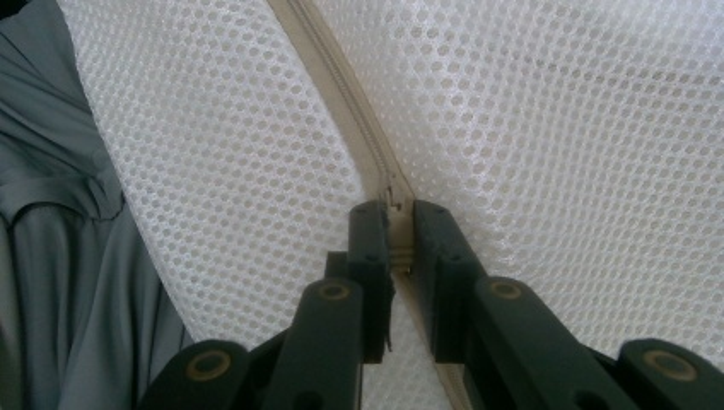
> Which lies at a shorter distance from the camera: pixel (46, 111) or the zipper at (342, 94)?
zipper at (342, 94)
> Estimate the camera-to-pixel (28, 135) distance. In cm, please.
22.7
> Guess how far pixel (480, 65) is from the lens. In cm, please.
11.8
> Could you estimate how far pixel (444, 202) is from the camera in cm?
11.0
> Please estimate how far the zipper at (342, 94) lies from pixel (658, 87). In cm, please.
11.9
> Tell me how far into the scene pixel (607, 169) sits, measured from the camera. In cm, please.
13.9
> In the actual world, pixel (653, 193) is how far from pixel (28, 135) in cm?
33.1
